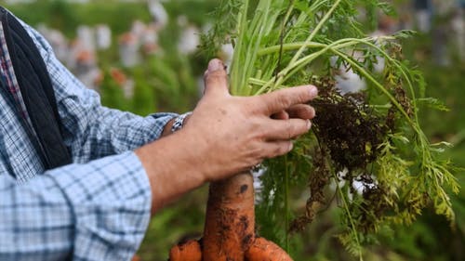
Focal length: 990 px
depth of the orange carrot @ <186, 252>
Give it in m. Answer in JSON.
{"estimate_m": 1.24}
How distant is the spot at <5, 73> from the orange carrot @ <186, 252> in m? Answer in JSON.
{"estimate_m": 0.32}
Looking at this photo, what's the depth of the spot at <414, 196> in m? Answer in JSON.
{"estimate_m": 1.23}
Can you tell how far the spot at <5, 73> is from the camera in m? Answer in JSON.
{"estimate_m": 1.24}
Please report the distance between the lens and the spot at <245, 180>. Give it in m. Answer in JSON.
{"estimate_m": 1.22}
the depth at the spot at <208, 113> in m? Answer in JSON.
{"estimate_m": 1.10}
